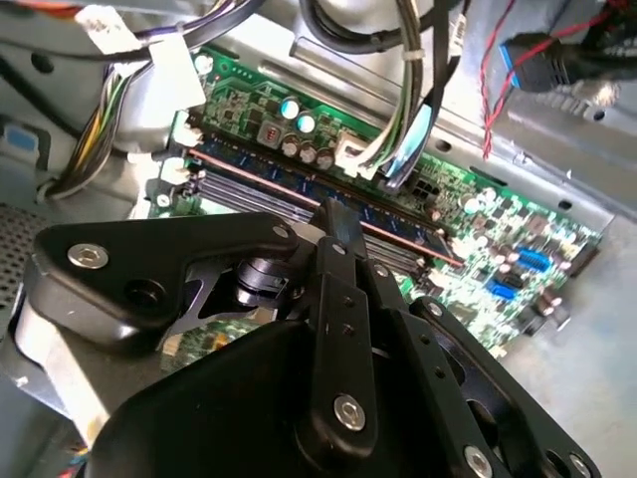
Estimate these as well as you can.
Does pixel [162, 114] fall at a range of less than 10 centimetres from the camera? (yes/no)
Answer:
No
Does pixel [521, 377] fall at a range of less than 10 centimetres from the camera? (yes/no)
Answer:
No
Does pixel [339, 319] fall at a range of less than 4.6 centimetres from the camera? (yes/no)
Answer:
No
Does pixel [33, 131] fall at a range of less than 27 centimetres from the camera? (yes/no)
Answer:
Yes
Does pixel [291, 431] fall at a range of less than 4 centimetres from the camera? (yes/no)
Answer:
No
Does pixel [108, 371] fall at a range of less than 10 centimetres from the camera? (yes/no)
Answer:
Yes
